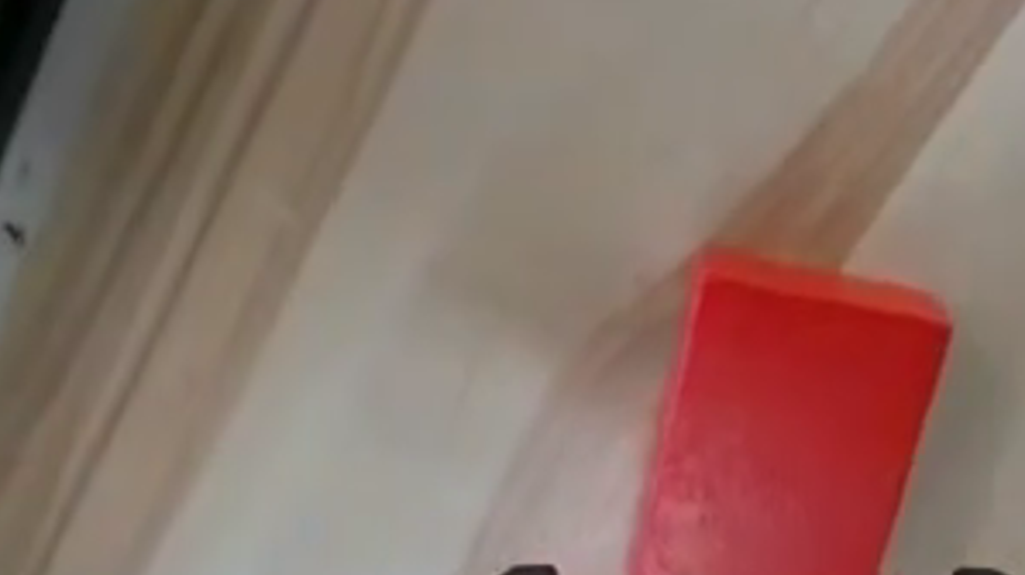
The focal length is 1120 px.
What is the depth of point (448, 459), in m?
0.148
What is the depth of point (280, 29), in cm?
12.9
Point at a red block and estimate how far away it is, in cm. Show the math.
Pixel: (813, 349)
Edge pixels: (653, 471), (889, 534)
Apparent span = sqrt((889 - 653)^2 + (534 - 471)^2) = 244 px
Actual span ≈ 3.0 cm
Depth = focal length * actual span / apparent span = 1120 * 3.0 / 244 = 13.8 cm
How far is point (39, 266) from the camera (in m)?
0.140
